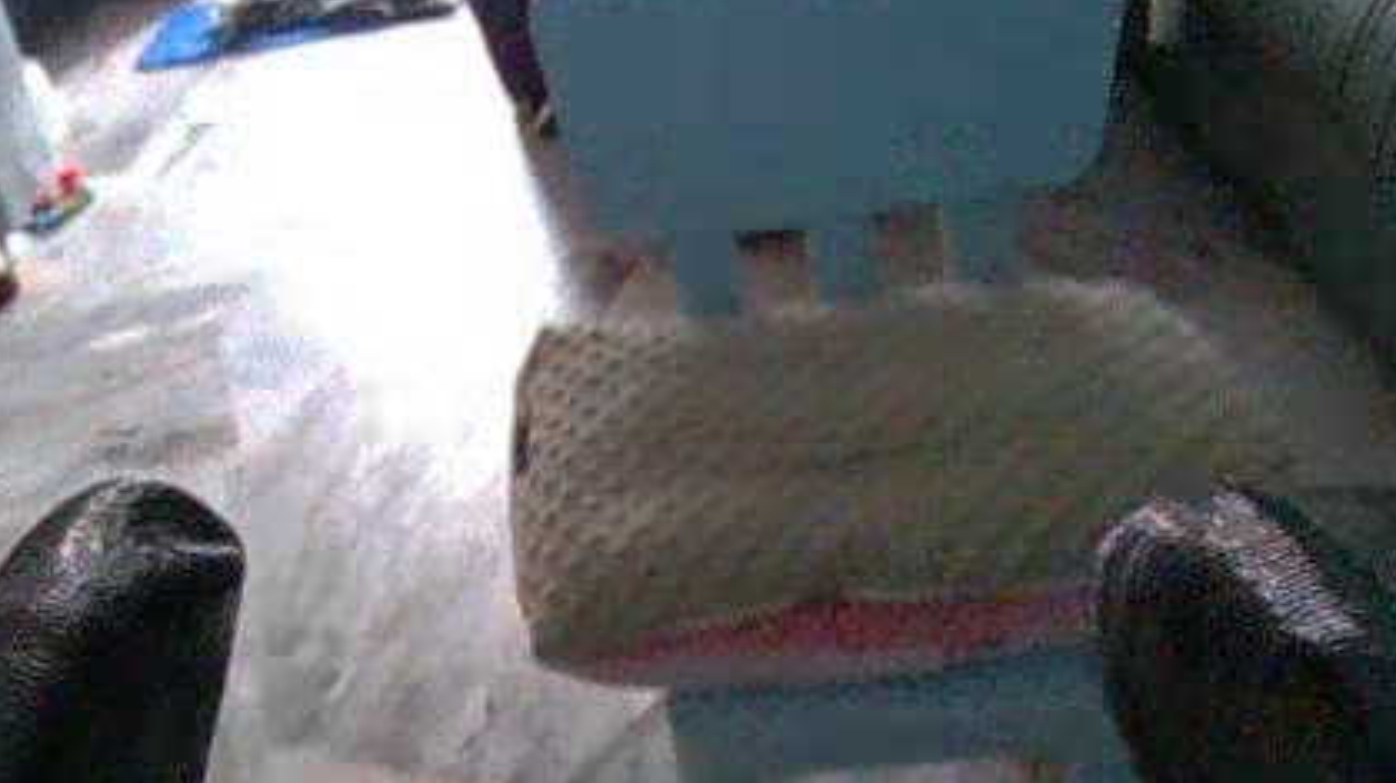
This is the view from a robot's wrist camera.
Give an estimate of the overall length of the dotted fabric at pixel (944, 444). 41.5 cm
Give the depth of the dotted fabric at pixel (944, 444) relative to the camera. 76.2 cm
